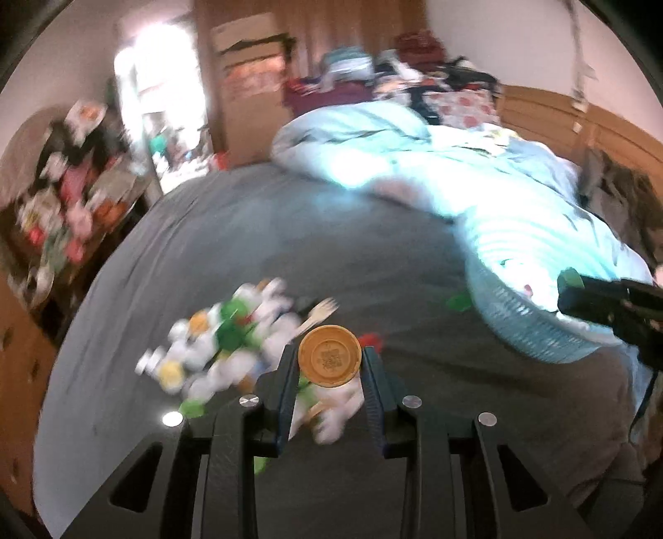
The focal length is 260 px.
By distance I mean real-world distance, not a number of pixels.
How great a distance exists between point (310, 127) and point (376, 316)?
0.780m

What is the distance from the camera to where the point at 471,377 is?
252mm

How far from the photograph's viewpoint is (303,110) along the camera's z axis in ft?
4.252

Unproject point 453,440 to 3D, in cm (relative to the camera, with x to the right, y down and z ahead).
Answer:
(4.0, 4.9, 6.3)

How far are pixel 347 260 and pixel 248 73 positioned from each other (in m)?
1.566

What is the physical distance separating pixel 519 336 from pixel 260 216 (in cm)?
60.3

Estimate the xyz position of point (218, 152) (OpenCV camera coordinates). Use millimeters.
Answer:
(-785, -961, 1529)

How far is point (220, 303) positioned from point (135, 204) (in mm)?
1594

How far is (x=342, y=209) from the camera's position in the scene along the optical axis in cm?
62.0

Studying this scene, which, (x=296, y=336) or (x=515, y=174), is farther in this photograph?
(x=515, y=174)

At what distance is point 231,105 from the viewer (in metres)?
1.221

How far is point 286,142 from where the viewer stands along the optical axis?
83.6 centimetres

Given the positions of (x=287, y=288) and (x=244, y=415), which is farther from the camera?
(x=287, y=288)

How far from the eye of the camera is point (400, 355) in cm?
28.6

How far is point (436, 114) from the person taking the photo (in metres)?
1.130

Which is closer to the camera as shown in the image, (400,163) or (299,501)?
(299,501)

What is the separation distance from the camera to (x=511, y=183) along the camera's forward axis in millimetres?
592

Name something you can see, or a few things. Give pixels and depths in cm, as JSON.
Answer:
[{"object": "orange bottle cap", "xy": [330, 361], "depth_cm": 11.3}, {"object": "grey bed sheet", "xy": [290, 241], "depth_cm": 51.5}, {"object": "basket", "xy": [535, 307], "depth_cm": 19.8}, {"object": "wooden fork", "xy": [319, 315], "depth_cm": 34.0}, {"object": "light blue duvet", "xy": [414, 145], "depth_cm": 91.5}]
